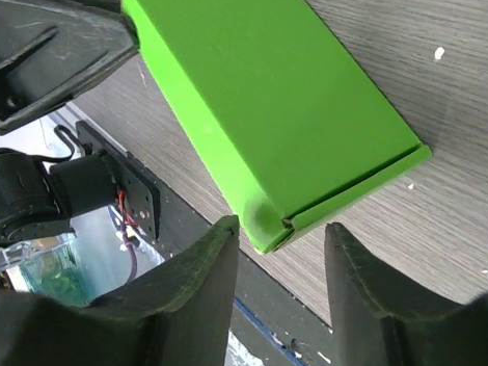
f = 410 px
Q: How far back from the lens is the box at <292, 130>?
A. 9.2 inches
B. 6.1 inches
A: B. 6.1 inches
